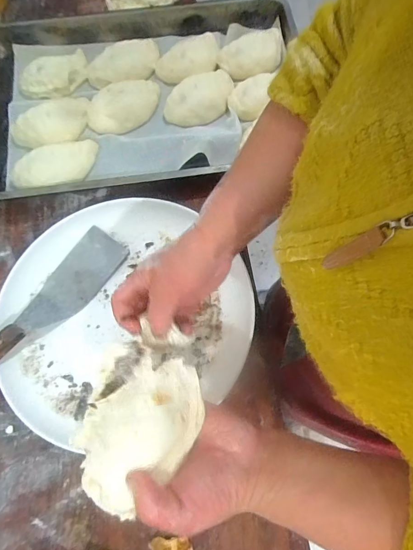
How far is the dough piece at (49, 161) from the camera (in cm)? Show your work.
Edge pixels: (11, 171), (96, 158)
Actual size ≈ 13.6 cm
Size in pixels = √((96 - 11)² + (171 - 158)²) = 86 px
Focal length ≈ 360 px
Depth = focal length × actual size / size in pixels = 360 × 13.6 / 86 = 56.9 cm
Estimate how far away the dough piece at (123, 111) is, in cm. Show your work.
Edge pixels: (88, 107), (157, 107)
Actual size ≈ 11.8 cm
Size in pixels = 157 - 88 = 69 px
Depth = focal length × actual size / size in pixels = 360 × 11.8 / 69 = 61.6 cm
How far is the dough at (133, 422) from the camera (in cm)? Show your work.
Edge pixels: (188, 336), (100, 510)
Actual size ≈ 16.0 cm
Size in pixels = √((188 - 100)² + (510 - 336)²) = 195 px
Depth = focal length × actual size / size in pixels = 360 × 16.0 / 195 = 29.5 cm
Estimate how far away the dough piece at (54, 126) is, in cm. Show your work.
Edge pixels: (9, 131), (87, 116)
Actual size ≈ 13.2 cm
Size in pixels = √((87 - 9)² + (131 - 116)²) = 79 px
Depth = focal length × actual size / size in pixels = 360 × 13.2 / 79 = 60.2 cm
